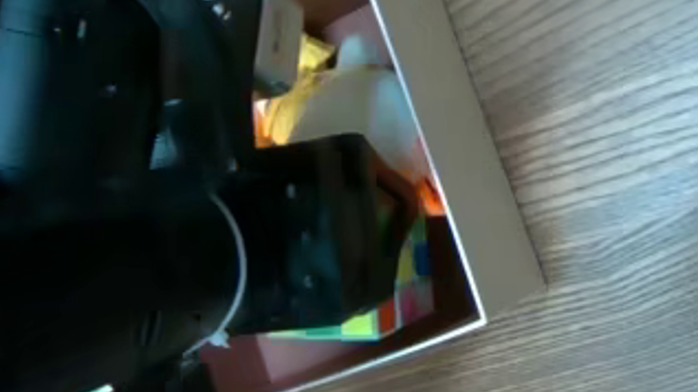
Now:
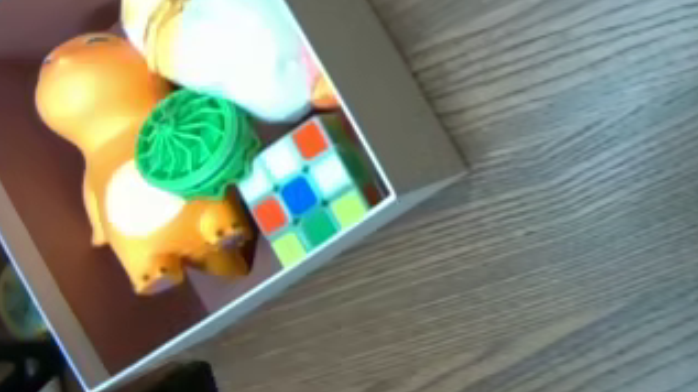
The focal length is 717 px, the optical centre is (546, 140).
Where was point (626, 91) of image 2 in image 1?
[684, 192]
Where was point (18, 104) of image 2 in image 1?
hidden
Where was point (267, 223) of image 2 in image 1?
hidden
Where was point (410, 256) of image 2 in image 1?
[467, 345]
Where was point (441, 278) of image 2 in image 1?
[496, 369]
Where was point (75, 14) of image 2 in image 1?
hidden
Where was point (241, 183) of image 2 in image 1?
hidden
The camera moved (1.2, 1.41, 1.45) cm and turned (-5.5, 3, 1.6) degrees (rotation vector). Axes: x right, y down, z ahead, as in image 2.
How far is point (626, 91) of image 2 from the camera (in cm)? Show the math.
Match in image 1: (684, 192)
Lens distortion: small
Corrected for the turn = (684, 192) rotated by (5.5, -3, -1.6) degrees = (646, 120)
Disparity in y = 120 - 91 = 29 px
Pixels from centre = 120 - 140 = -20 px
Depth = (focal length * move down - pixels from centre * move ahead) / disparity = (717 * 1.41 - (-20) * 1.45) / 29 = (1010.97 - (-29)) / 29 = 1039.97 / 29 = 35.9 cm
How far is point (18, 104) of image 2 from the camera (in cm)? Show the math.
Match in image 1: hidden, so can't triangulate
Depth ≈ 38.1 cm
